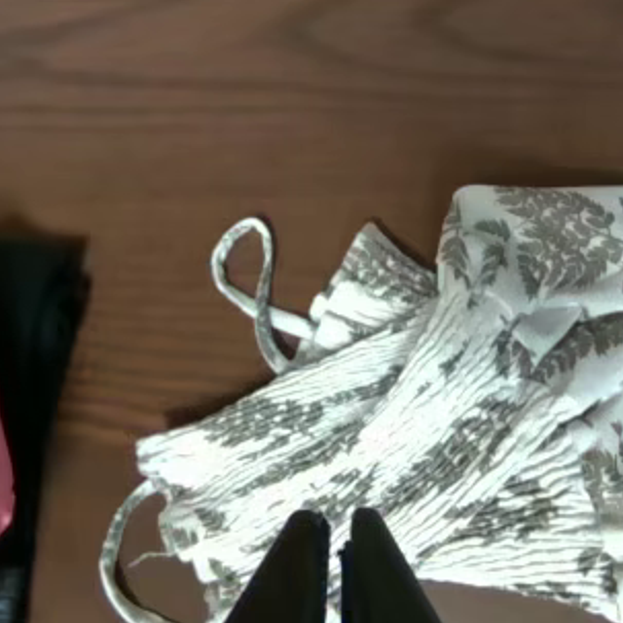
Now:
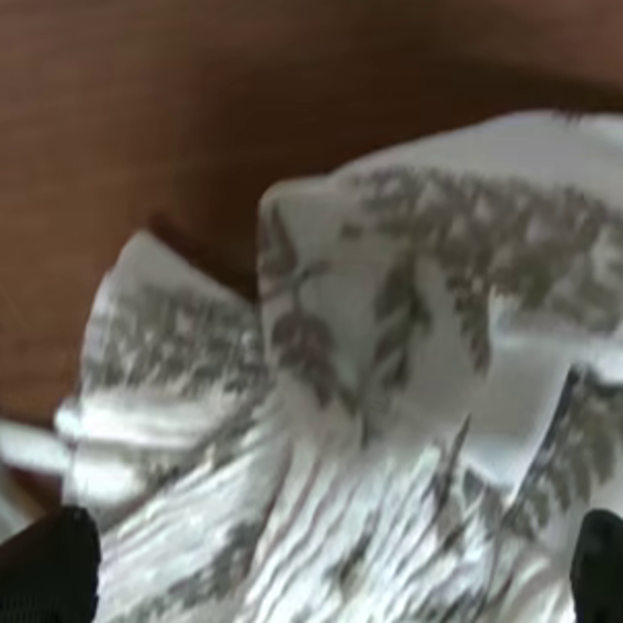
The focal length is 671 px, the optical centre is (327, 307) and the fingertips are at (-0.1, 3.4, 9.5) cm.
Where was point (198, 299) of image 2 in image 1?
[397, 255]
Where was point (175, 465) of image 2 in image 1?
[370, 331]
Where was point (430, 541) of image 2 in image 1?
[492, 370]
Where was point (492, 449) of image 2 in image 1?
[530, 334]
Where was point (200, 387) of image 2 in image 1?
[391, 294]
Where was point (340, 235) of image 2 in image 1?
[488, 214]
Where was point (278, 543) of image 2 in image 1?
[420, 348]
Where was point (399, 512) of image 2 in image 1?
[479, 348]
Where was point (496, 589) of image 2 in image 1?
[521, 401]
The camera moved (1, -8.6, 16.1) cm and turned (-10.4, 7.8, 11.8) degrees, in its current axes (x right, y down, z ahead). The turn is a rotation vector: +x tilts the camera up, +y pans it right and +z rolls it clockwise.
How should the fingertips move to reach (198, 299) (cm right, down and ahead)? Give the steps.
Same point in image 1: (397, 255)
Lens distortion: small
With the camera's turn undone = (397, 255) rotated by (10.4, -7.8, -11.8) degrees = (281, 126)
Parallax in y = 126 - 299 = -173 px
Pixels from centre = 126 - 307 = -181 px
Depth = (focal length · move down - pixels from centre · move ahead) / parallax = (671 · (-8.6) - (-181) · 16.1) / (-173) = (-5770.6 - (-2914.1)) / (-173) = -2856.5 / (-173) = 16.5 cm
Right of the camera = (x - centre x) · depth / focal length = (198 - 327) · 16.5 / 671 = -3.2 cm
Down from the camera = (y - centre y) · depth / focal length = (299 - 307) · 16.5 / 671 = -0.2 cm
Offset = (right, down, depth) - fingertips = (-3.2, -0.2, 16.5) - (-0.1, 3.4, 9.5) = (-3.1, -3.6, 7.0) cm
If I closed now, would that point be between the fingertips? no
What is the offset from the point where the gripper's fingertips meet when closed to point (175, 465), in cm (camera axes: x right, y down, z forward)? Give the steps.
Same point in image 1: (370, 331)
Lens distortion: small
With the camera's turn undone = (370, 331) rotated by (10.4, -7.8, -11.8) degrees = (270, 209)
Parallax in y = 209 - 465 = -256 px
Pixels from centre = 209 - 307 = -98 px
Depth = (focal length · move down - pixels from centre · move ahead) / parallax = (671 · (-8.6) - (-98) · 16.1) / (-256) = (-5770.6 - (-1577.8)) / (-256) = -4192.8 / (-256) = 16.4 cm
Right of the camera = (x - centre x) · depth / focal length = (175 - 327) · 16.4 / 671 = -3.7 cm
Down from the camera = (y - centre y) · depth / focal length = (465 - 307) · 16.4 / 671 = 3.9 cm
Offset = (right, down, depth) - fingertips = (-3.7, 3.9, 16.4) - (-0.1, 3.4, 9.5) = (-3.6, 0.5, 6.9) cm
If I closed now, would that point be between the fingertips? no
